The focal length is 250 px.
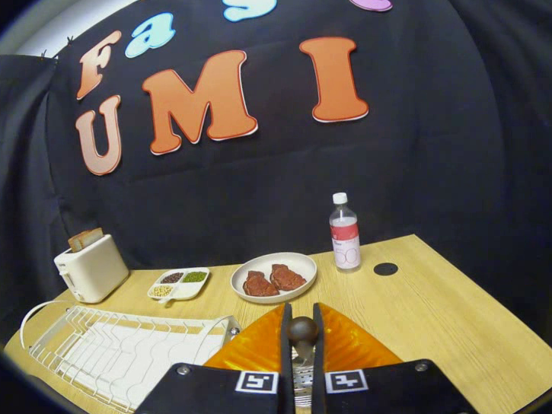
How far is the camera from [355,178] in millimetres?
616

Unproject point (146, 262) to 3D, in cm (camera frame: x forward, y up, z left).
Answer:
(78.6, -22.7, 46.6)

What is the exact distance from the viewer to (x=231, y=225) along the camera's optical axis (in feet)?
2.282

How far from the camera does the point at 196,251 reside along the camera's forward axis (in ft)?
2.418

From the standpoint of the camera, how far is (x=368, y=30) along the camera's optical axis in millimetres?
481

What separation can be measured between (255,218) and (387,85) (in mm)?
545

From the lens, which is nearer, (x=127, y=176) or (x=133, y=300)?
(x=133, y=300)

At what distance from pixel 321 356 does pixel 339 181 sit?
22.78 inches

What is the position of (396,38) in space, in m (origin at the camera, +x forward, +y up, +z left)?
(0.474, 0.540, -0.317)

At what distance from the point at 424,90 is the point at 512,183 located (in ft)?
1.343

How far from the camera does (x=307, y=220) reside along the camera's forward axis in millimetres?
663

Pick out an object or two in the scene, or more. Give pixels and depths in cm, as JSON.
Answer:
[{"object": "orange plate", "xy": [354, 345], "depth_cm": 8.8}, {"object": "bottle", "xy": [345, 233], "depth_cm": 47.0}, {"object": "white plate", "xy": [274, 277], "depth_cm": 51.2}, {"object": "worktop", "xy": [415, 315], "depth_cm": 30.9}, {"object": "dark round knob", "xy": [302, 329], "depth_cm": 10.1}]

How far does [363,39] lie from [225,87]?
0.406m

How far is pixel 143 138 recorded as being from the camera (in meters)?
0.654

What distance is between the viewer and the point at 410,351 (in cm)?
24.1

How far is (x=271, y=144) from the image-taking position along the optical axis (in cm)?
61.6

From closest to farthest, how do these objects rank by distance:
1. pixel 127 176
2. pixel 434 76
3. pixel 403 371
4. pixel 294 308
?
1. pixel 403 371
2. pixel 294 308
3. pixel 434 76
4. pixel 127 176

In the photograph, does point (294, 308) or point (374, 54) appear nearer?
point (294, 308)
